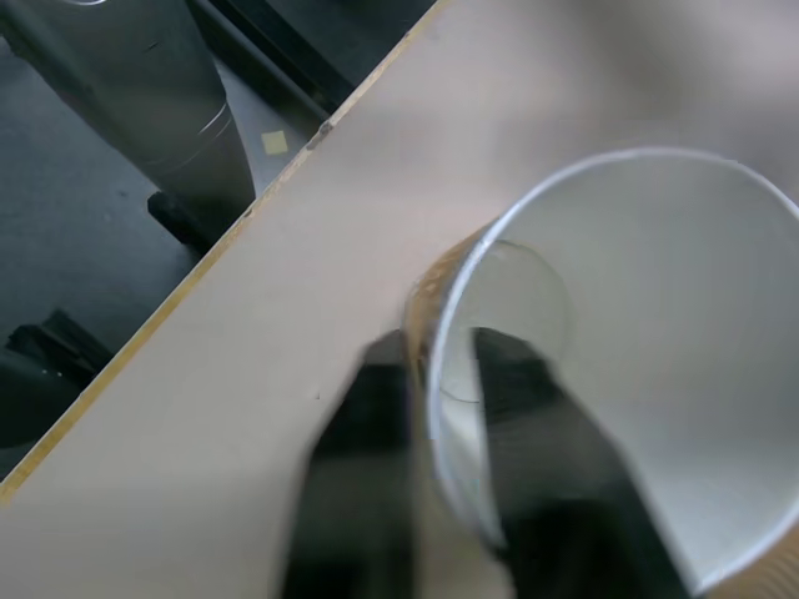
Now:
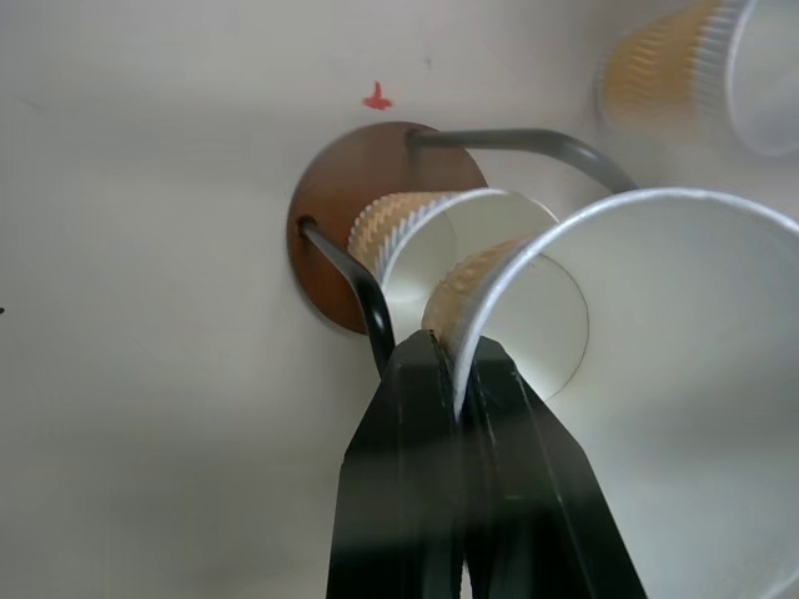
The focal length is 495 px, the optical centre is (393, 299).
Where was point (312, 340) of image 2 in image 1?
out of view
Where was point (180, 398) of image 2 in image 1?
out of view
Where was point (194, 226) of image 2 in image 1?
out of view
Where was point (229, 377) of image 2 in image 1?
out of view
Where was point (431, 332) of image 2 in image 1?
on the gripper
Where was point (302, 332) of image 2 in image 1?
out of view
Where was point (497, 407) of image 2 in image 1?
on the gripper
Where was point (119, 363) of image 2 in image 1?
out of view
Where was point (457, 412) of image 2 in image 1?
on the gripper
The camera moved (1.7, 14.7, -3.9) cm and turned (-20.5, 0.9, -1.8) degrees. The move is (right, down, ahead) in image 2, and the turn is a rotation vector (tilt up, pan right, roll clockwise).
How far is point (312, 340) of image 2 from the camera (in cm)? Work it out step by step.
Match in image 1: out of view, so can't triangulate
Estimated depth ≈ 25.4 cm
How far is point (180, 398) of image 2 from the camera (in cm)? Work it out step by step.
Match in image 1: out of view, so can't triangulate
Estimated depth ≈ 24.0 cm
